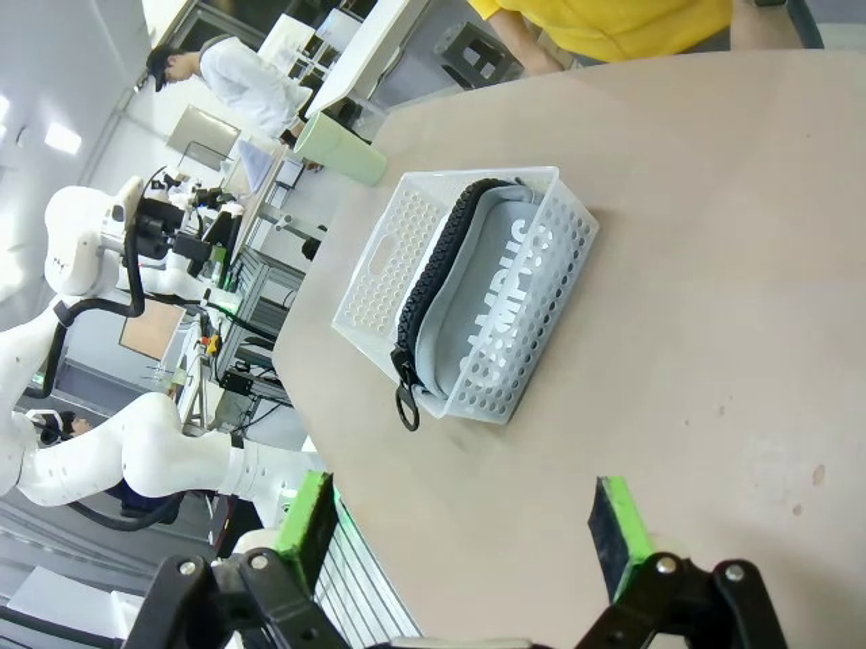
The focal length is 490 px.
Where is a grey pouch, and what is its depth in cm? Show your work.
Pixel: (443, 304)
Edges: (397, 413), (505, 181)
Span in the image = sqrt((505 - 397)**2 + (413 - 181)**2) = 256 px
Physical span ~ 22.0 cm
Depth = focal length * physical span / span in the image = 490 * 22.0 / 256 = 42.1 cm
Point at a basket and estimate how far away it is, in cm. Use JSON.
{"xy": [518, 314], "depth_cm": 37.9}
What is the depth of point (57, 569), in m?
2.217
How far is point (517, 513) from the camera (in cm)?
36.3
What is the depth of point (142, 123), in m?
3.555
